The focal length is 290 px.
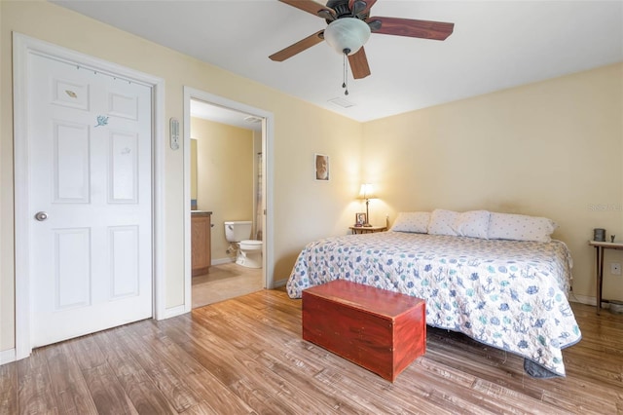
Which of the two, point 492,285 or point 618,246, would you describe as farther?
point 618,246

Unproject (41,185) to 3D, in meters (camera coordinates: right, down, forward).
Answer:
(-1.89, -0.15, 2.03)

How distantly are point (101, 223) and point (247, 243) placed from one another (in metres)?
2.38

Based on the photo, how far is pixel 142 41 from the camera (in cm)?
246

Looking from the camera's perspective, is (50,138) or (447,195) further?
(447,195)

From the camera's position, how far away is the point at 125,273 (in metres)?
2.43

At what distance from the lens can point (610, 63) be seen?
282 centimetres

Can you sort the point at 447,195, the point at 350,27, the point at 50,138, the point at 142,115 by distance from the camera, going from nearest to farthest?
the point at 350,27
the point at 50,138
the point at 142,115
the point at 447,195

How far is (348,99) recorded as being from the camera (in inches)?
150

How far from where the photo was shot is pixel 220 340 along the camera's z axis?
2.18m

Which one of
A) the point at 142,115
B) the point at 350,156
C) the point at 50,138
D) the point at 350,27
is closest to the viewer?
the point at 350,27

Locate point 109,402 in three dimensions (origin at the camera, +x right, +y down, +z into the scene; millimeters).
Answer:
(-1040, 1005, 1492)

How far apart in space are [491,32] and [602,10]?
0.67 m

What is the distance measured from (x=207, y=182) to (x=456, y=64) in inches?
153

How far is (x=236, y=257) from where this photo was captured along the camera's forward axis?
517 centimetres

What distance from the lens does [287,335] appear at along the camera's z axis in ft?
7.38

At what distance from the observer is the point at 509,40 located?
94.4 inches

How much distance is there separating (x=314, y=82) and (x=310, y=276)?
2.14 m

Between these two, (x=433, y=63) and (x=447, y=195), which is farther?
(x=447, y=195)

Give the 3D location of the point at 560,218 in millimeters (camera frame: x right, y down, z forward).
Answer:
(2663, 120, 3104)

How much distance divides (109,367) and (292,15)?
105 inches

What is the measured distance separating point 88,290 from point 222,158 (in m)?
3.18

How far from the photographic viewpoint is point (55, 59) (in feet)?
6.82
